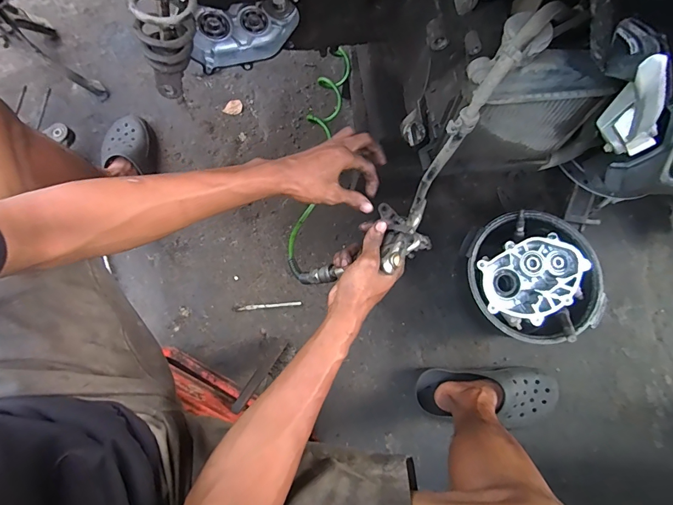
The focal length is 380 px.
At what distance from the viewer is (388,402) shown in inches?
30.82

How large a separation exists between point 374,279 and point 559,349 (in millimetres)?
595

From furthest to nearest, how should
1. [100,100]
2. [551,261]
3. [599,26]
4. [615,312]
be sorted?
[100,100] → [615,312] → [551,261] → [599,26]

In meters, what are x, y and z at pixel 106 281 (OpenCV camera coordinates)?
(-0.322, 0.040, 0.537)

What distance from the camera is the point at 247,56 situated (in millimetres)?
621

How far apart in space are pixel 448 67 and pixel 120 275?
78.0cm

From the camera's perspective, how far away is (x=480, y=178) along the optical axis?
87.4cm

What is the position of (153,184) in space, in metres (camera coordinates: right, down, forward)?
(-0.178, -0.066, 0.373)

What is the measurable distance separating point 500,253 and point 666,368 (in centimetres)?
46.6

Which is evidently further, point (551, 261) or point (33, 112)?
point (33, 112)

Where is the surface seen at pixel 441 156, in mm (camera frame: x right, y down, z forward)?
(127, -117, 465)

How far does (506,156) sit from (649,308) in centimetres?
60.0

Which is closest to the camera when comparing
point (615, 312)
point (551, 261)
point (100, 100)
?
point (551, 261)

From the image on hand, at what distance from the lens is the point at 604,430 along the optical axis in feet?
2.530

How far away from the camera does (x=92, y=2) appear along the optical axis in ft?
3.333

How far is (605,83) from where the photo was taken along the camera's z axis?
15.75 inches

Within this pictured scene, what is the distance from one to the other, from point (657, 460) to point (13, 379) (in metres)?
1.057

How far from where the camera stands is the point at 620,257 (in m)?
0.855

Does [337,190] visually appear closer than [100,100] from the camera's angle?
Yes

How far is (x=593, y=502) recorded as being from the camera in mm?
728

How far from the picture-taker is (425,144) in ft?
1.728

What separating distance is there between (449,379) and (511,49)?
0.609 m

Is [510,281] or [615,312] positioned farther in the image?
[615,312]
